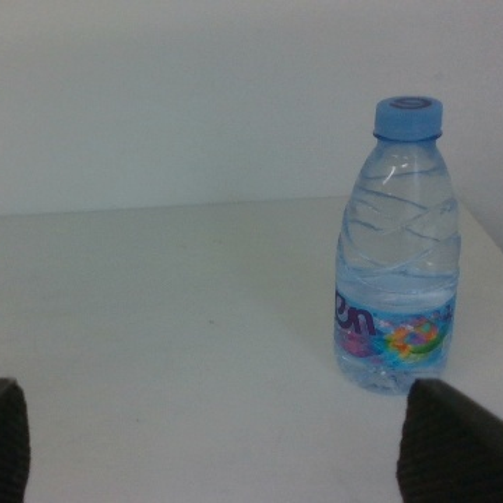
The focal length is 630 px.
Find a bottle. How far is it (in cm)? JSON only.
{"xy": [398, 238], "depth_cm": 33.3}
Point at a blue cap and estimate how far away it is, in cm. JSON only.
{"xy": [408, 113], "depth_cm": 31.0}
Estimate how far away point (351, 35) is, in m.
0.56
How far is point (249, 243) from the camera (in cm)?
57.5
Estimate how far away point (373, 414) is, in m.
0.37
